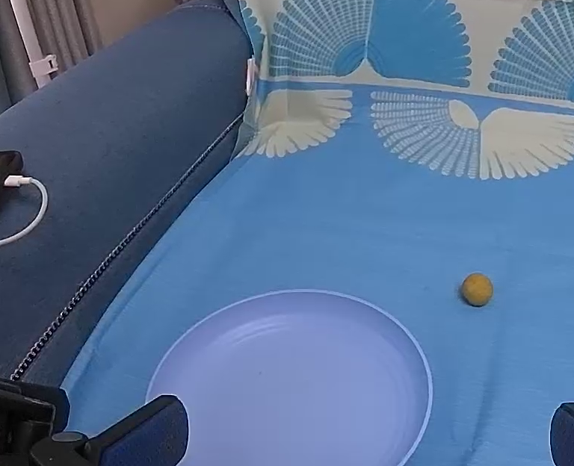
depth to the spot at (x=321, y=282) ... 49 cm.
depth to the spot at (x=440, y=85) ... 69 cm.
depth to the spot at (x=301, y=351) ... 42 cm.
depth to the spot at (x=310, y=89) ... 74 cm.
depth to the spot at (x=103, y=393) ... 41 cm.
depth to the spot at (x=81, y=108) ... 52 cm.
